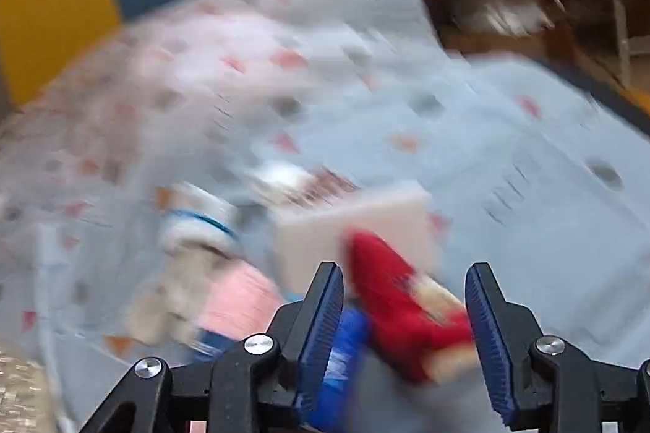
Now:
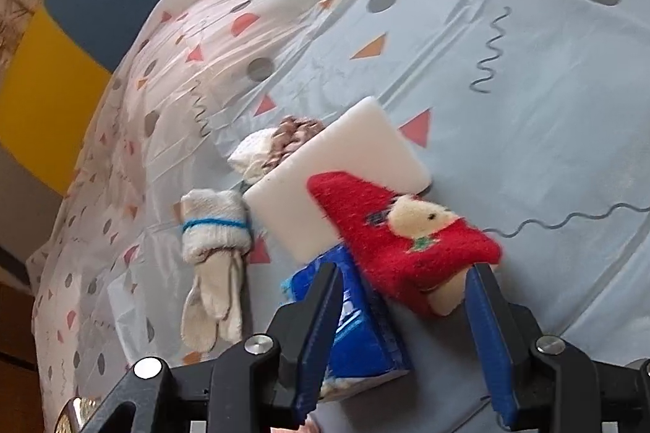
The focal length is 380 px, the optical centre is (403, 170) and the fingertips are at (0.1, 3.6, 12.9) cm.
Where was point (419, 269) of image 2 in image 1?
[434, 334]
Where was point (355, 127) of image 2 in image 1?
[406, 205]
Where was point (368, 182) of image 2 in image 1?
[395, 252]
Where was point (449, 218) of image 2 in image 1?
[457, 304]
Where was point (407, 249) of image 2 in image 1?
[422, 316]
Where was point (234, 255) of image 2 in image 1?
[215, 260]
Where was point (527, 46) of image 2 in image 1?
[540, 196]
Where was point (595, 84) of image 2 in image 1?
[586, 242]
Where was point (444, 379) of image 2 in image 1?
out of view
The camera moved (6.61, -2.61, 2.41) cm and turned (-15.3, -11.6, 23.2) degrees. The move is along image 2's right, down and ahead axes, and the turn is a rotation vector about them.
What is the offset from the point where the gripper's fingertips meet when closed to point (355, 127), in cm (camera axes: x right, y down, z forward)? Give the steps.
Same point in image 1: (406, 205)
Lens distortion: small
With the camera's turn undone = (406, 205) rotated by (15.3, 11.6, -23.2) degrees = (476, 85)
Disparity in x = 476 - 355 = 121 px
Pixels from centre = 476 - 403 = 73 px
Depth = (focal length · move right - pixels from centre · move ahead) / disparity = (380 · 6.61 - 73 · 2.41) / 121 = (2511.8 - 175.93) / 121 = 2335.87 / 121 = 19.3 cm
Right of the camera = (x - centre x) · depth / focal length = (355 - 403) · 19.3 / 380 = -2.4 cm
Down from the camera = (y - centre y) · depth / focal length = (127 - 170) · 19.3 / 380 = -2.2 cm
From the fingertips = (right, down, depth) - fingertips = (-2.4, -2.2, 19.3) - (0.1, 3.6, 12.9) = (-2.5, -5.8, 6.4) cm
If I closed now, would that point be between the fingertips? no
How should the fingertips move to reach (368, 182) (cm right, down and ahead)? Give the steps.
Same point in image 1: (395, 252)
Lens distortion: small
With the camera's turn undone = (395, 252) rotated by (15.3, 11.6, -23.2) degrees = (483, 133)
Disparity in x = 483 - 368 = 115 px
Pixels from centre = 483 - 403 = 80 px
Depth = (focal length · move right - pixels from centre · move ahead) / disparity = (380 · 6.61 - 80 · 2.41) / 115 = (2511.8 - 192.8) / 115 = 2319 / 115 = 20.2 cm
Right of the camera = (x - centre x) · depth / focal length = (368 - 403) · 20.2 / 380 = -1.9 cm
Down from the camera = (y - centre y) · depth / focal length = (182 - 170) · 20.2 / 380 = 0.6 cm
From the fingertips = (right, down, depth) - fingertips = (-1.9, 0.6, 20.2) - (0.1, 3.6, 12.9) = (-2.0, -3.0, 7.3) cm
If I closed now, would that point be between the fingertips? no
